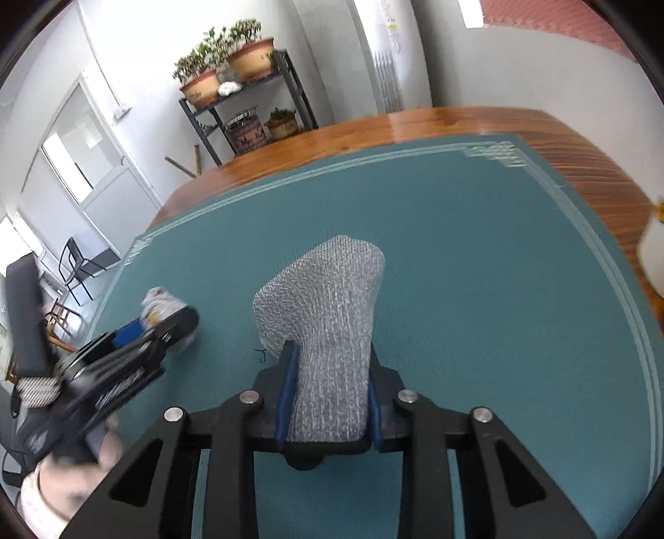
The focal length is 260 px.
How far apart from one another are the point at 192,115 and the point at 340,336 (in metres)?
1.483

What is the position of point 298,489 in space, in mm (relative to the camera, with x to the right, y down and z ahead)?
(-16, 118, 109)

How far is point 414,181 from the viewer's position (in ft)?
0.813

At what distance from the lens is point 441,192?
8.87 inches

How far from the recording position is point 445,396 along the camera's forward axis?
0.121 meters

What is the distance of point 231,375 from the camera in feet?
0.562

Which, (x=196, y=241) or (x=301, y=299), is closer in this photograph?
(x=301, y=299)

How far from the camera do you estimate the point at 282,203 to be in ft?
0.976

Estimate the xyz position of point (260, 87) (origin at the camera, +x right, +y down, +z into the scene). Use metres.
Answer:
(-0.389, -1.144, 1.140)

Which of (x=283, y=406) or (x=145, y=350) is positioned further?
(x=145, y=350)

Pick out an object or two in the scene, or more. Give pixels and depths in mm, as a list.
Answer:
- folded grey sock (328,332): 100 mm

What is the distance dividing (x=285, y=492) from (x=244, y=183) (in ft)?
1.364

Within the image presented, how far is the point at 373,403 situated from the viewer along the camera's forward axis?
7.7 cm

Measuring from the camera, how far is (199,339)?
20.4cm

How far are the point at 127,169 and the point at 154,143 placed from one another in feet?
1.231

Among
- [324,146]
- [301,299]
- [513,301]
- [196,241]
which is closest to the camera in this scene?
[301,299]

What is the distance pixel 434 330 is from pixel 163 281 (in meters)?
0.318

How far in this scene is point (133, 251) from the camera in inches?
16.27
